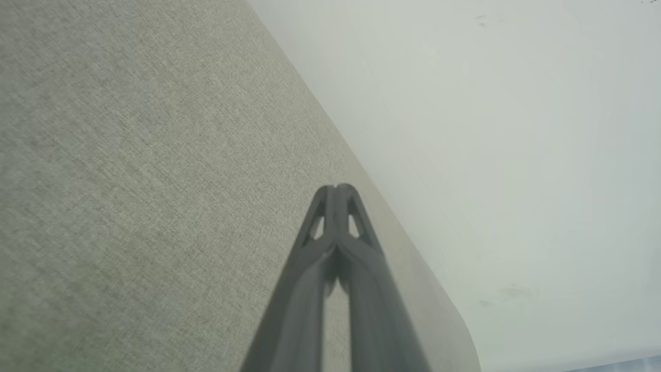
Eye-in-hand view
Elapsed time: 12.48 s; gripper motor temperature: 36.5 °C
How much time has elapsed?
The elapsed time is 12.48 s.

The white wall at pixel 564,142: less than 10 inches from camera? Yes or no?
No

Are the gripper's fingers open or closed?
closed, tips together

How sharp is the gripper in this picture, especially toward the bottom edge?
The gripper looks blurry, more so toward the bottom edge.

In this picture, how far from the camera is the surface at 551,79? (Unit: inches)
21.5 inches

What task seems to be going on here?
unclear; the gripper isn't holding anything

